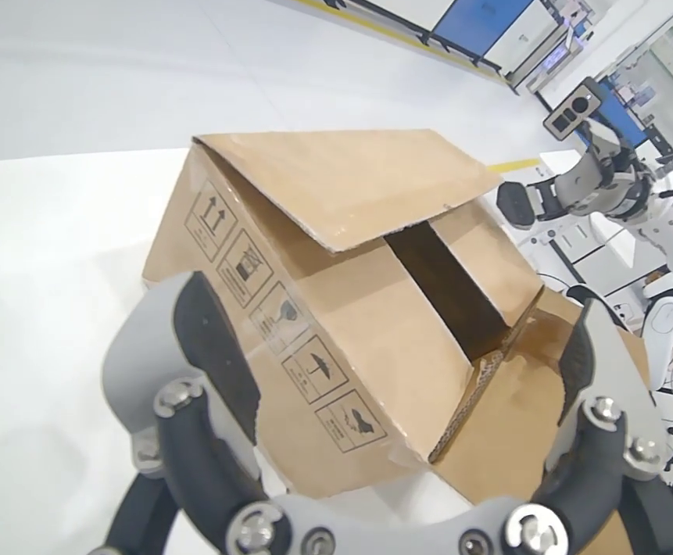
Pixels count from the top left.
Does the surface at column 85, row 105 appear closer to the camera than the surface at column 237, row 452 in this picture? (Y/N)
N
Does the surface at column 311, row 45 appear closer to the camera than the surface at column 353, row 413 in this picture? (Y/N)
N
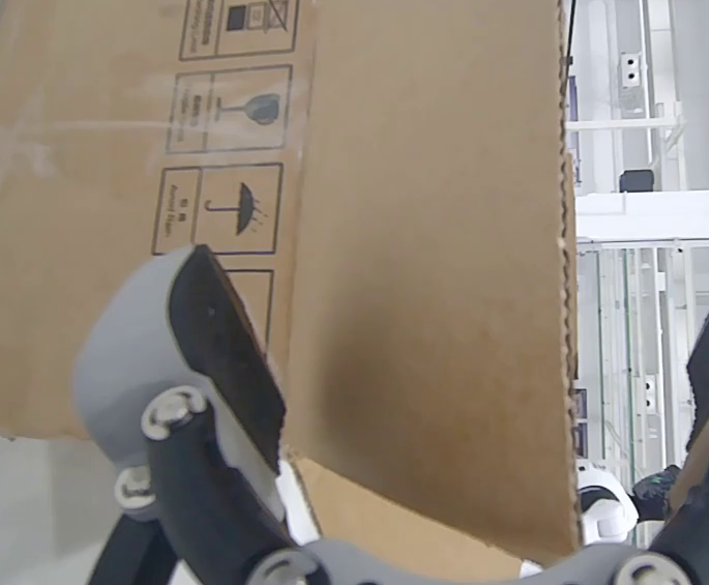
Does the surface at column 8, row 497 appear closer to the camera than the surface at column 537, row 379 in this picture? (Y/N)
N
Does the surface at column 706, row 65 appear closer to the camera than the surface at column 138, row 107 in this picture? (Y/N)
N
